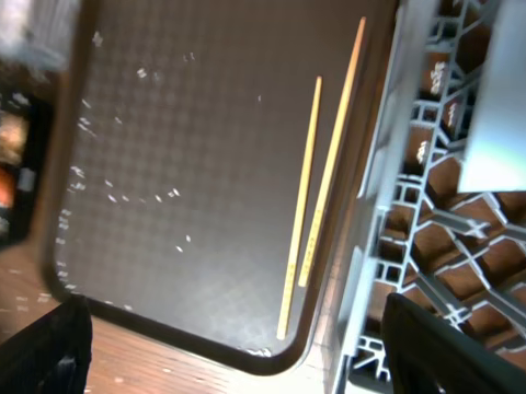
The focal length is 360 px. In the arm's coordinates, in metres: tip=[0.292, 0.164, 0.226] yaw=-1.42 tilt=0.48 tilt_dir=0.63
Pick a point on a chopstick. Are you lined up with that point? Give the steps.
Chopstick: at (292, 267)
Where the gripper would land: (303, 231)
Gap right in the picture ≈ -0.009 m
Gap up in the picture ≈ -0.034 m
Picture right, in the arm's axes = (cos(yaw), sin(yaw)) = (cos(-1.42), sin(-1.42)) = (0.150, -0.989)
Picture up, in the arm's axes = (-sin(yaw), cos(yaw)) = (0.989, 0.150)
Move = gap right * picture right + gap up * picture up = -0.009 * (0.150, -0.989) + (-0.034) * (0.989, 0.150) = (-0.035, 0.004) m
Target = tip + move = (0.292, 0.164) + (-0.035, 0.004) = (0.257, 0.168) m
Length of the move = sqrt((-0.035)^2 + 0.004^2) = 0.035 m
Lined up (within 0.02 m)? 0.035 >= 0.02, so no
